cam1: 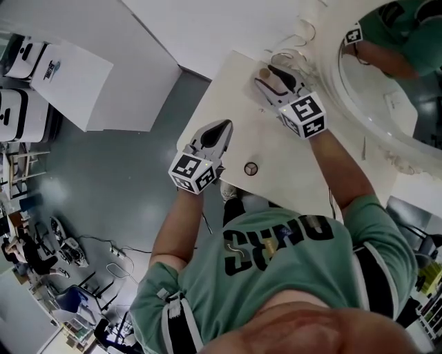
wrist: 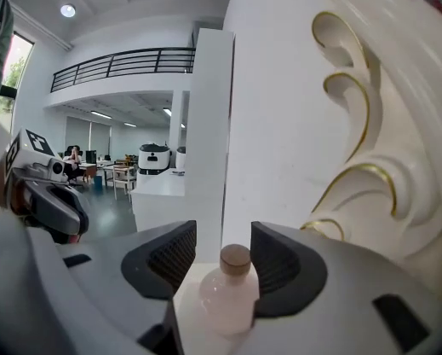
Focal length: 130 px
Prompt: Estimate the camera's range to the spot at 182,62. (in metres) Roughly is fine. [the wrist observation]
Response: 2.4 m

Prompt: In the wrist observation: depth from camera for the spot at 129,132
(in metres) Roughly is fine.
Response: 5.4 m

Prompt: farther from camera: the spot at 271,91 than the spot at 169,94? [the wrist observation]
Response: No

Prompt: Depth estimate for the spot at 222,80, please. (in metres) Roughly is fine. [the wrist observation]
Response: 0.6 m

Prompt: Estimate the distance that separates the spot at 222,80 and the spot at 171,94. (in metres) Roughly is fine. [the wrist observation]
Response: 2.7 m

